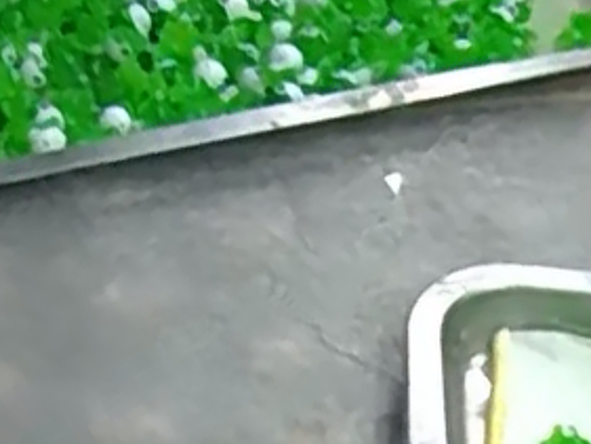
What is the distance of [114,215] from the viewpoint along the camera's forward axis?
1.526 ft

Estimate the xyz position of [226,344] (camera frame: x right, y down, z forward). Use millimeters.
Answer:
(-23, 41, 423)

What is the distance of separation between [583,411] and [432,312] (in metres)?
0.058

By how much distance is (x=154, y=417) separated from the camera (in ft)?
1.313

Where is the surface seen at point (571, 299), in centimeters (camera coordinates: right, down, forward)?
(9.3, 2.6, 42.6)

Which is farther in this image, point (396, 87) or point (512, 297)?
point (396, 87)

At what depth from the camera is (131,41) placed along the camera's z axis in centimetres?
52.4

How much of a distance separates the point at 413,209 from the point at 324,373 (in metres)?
0.092

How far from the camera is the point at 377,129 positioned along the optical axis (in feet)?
1.674

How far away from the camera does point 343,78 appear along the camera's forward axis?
0.519 metres

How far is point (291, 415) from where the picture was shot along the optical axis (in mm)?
399

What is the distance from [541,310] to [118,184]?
0.534 ft

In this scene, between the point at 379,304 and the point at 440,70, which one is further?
the point at 440,70

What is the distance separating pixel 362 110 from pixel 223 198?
0.069 meters

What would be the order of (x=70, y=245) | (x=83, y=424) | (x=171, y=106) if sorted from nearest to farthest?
(x=83, y=424) → (x=70, y=245) → (x=171, y=106)

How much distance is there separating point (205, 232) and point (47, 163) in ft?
0.209

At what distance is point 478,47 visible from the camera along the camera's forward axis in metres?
0.549

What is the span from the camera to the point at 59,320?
0.428m

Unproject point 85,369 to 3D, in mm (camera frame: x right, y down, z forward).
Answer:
(-70, 49, 416)

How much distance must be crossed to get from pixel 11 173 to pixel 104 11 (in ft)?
0.341

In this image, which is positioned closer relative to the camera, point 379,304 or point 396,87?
point 379,304

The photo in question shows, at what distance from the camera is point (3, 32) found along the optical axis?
52.6 cm

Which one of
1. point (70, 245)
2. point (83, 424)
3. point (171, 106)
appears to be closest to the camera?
point (83, 424)
